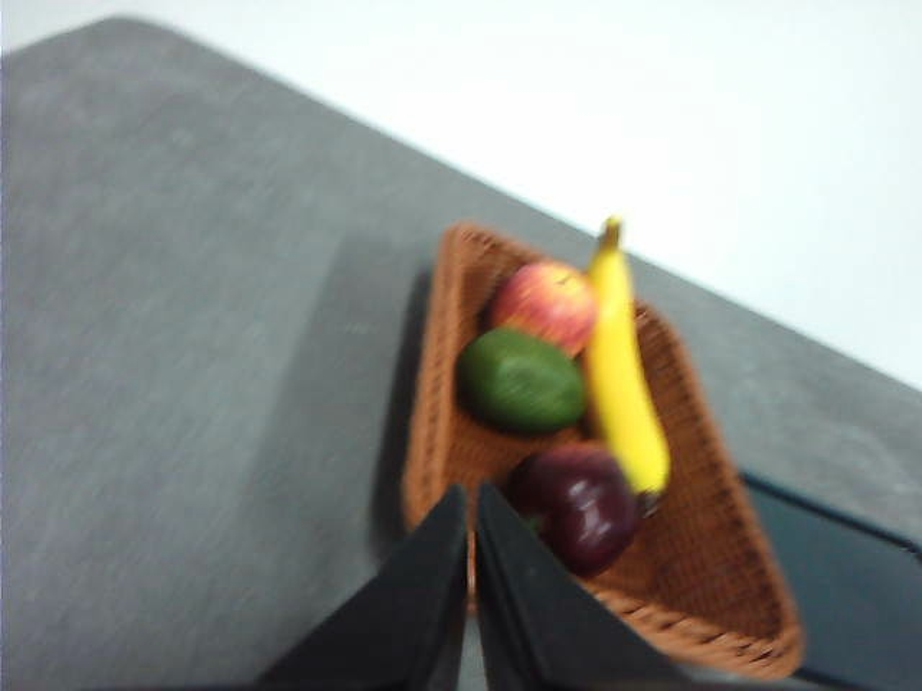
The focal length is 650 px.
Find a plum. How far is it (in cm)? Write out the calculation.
Pixel: (579, 504)
Edges: (538, 454), (623, 550)
Apparent span = √((623 - 538)² + (550 - 454)²) = 128 px
Actual span ≈ 5.7 cm
Distance = focal length · actual span / apparent span = 650 · 5.7 / 128 = 28.9 cm
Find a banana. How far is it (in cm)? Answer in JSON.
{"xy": [623, 367], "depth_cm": 42.9}
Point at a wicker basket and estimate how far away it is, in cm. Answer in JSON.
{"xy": [721, 606], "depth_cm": 32.2}
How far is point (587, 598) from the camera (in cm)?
8.2
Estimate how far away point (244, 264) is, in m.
0.420
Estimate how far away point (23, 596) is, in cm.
22.1
